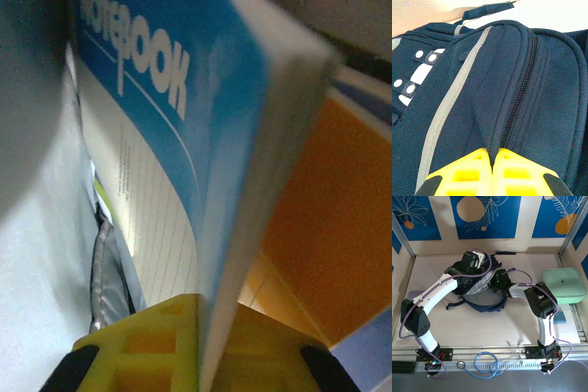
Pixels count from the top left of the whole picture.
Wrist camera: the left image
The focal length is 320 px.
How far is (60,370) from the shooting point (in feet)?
0.18

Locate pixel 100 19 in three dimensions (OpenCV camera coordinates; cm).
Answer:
(-3.6, -6.7, 12.0)

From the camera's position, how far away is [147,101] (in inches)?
4.14

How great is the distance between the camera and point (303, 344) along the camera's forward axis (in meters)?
0.06

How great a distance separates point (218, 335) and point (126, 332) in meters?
0.02

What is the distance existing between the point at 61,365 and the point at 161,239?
73 millimetres

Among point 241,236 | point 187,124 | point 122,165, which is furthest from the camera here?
point 122,165

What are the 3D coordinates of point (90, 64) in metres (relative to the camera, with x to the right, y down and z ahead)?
(-0.048, -0.060, 0.145)

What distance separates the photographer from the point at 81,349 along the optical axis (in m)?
0.06

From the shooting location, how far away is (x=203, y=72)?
0.235 feet

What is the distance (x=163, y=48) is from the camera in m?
0.09

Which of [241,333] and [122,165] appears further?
[122,165]

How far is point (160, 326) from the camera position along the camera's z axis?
0.07 metres

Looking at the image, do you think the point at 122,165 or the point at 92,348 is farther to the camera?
the point at 122,165

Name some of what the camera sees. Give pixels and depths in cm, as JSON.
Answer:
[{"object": "notebook", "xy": [173, 147], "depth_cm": 9.8}]

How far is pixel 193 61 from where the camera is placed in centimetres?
7.6

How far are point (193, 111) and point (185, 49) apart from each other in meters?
0.01
